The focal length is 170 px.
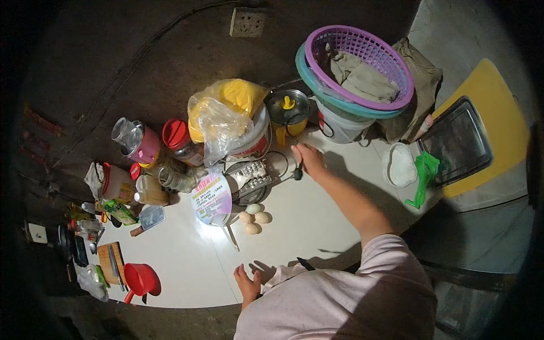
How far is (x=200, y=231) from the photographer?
0.624 meters

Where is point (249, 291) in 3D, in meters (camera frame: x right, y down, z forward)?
(-0.081, 0.385, 0.426)

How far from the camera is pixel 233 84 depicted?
486 mm

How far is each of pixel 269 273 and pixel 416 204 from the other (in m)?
0.633

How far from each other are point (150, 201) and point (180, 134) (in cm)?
31.7

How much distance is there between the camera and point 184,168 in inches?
27.46

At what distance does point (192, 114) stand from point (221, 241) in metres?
0.473

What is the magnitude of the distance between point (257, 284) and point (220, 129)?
0.477 metres

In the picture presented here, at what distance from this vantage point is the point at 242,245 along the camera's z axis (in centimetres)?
60.0

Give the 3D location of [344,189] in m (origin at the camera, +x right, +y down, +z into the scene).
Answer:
(0.167, 0.058, 0.395)

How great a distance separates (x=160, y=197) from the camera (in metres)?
0.631

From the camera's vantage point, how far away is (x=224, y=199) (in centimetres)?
59.4

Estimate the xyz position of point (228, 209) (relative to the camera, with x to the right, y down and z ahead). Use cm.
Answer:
(-16.7, 15.4, 58.4)

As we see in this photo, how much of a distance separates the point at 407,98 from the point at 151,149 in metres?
0.847

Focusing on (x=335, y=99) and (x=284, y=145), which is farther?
(x=284, y=145)

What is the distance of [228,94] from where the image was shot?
18.89 inches

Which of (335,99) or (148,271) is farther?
(148,271)

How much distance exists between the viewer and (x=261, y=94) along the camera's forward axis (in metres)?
0.509

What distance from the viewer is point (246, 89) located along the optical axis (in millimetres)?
476

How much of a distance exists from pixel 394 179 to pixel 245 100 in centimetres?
62.6
